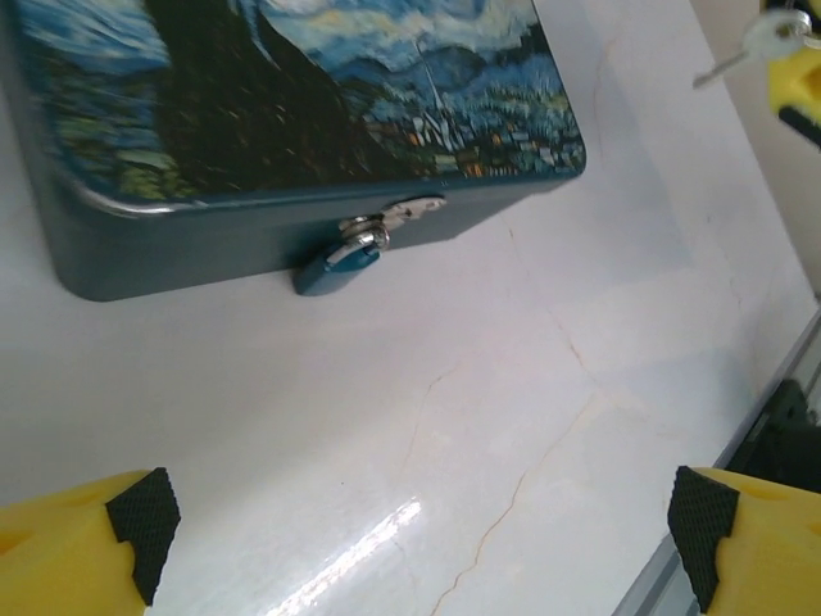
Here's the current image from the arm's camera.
Operator: aim check on the padlock located at (336, 267), tolerance 5 cm
True or false?
Robot: true
Operator: aim check on the box located at (167, 256), tolerance 3 cm
True or false?
Robot: false
Operator: Is the key located at (770, 35) positioned less than 22 cm from the arm's fingertips? True or false?
Robot: true
Operator: Along the approach direction, how far must the gripper still advance to reach the box located at (167, 256)?
Robot: roughly 5.2 cm
